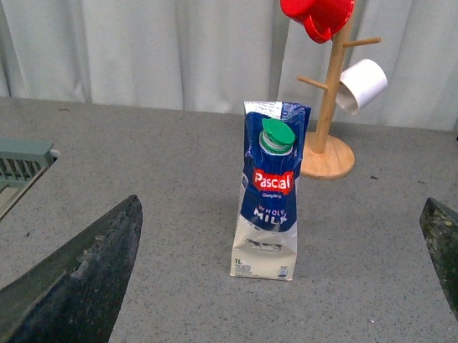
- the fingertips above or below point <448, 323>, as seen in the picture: Above.
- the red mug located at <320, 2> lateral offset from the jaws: Right by 8 centimeters.
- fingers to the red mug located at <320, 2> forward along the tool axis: 35 centimeters.
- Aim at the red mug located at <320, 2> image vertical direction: Up.
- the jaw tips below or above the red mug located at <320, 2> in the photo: Below.
